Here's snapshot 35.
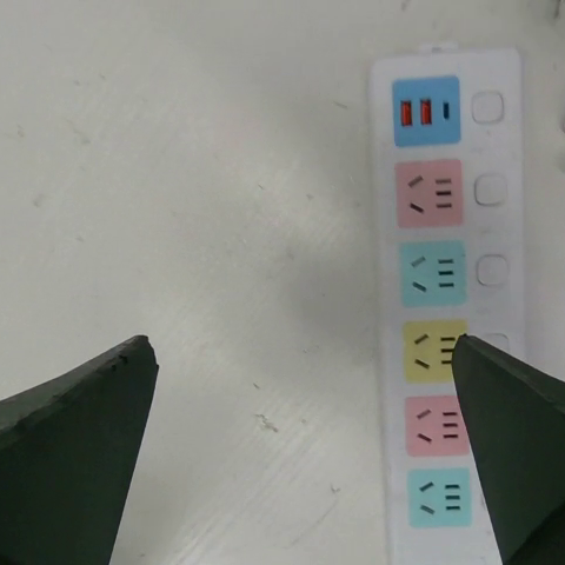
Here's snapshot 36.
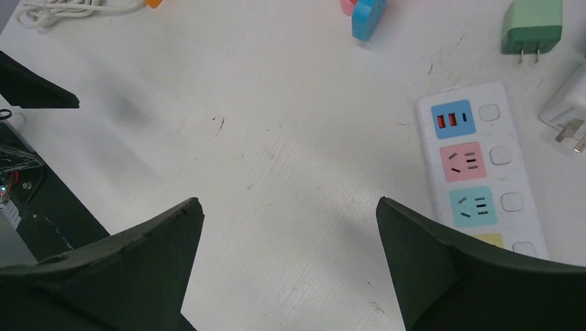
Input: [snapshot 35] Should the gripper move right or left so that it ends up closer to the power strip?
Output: right
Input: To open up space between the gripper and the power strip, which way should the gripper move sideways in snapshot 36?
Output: left
